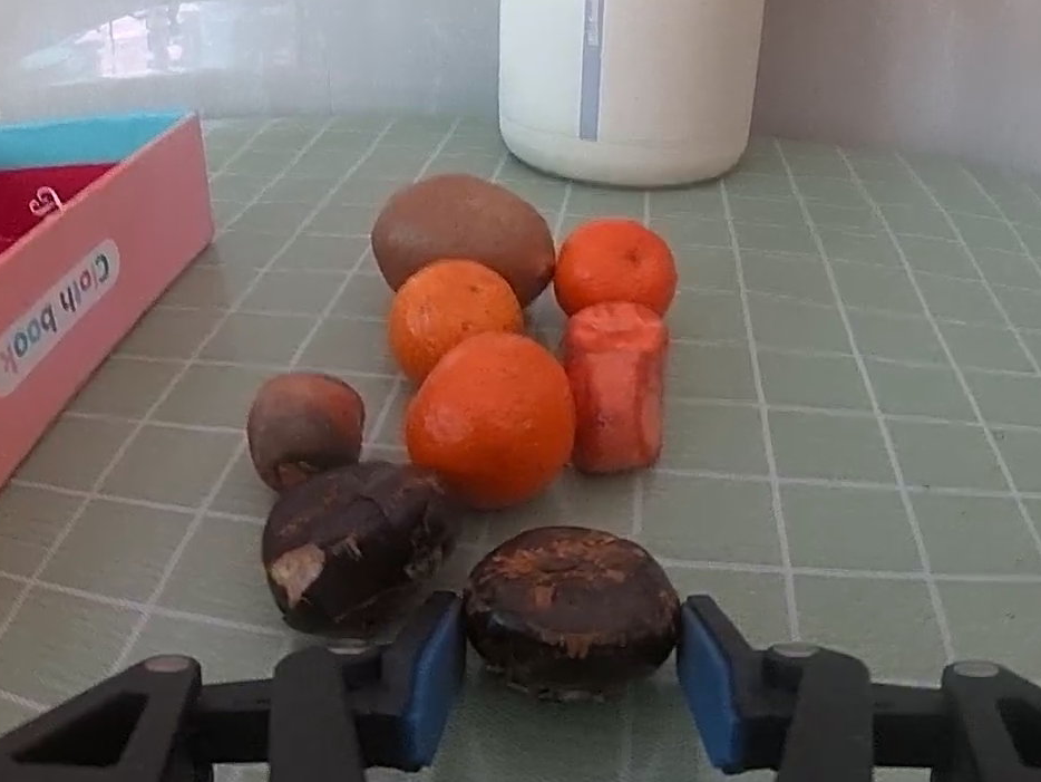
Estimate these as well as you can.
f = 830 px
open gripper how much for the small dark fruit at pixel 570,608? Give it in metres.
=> around 0.034m
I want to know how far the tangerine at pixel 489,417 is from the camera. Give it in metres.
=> around 0.180m
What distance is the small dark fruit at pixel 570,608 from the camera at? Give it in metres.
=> around 0.128m
